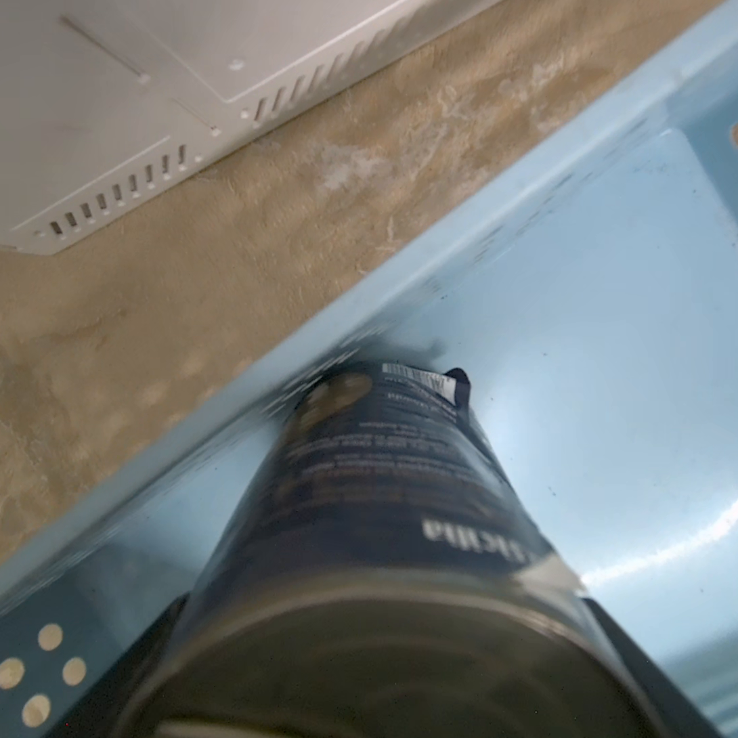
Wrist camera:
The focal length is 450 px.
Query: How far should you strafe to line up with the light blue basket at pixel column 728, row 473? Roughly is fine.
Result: Roughly 11 cm to the right for the light blue basket.
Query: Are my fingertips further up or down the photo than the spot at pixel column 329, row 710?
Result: In the photo, the fingertips appear further up.
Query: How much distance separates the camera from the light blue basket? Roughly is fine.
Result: That's 15 cm.
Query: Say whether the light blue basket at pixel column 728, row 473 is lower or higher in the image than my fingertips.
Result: In the image, the light blue basket at pixel column 728, row 473 appears higher than the fingertips.
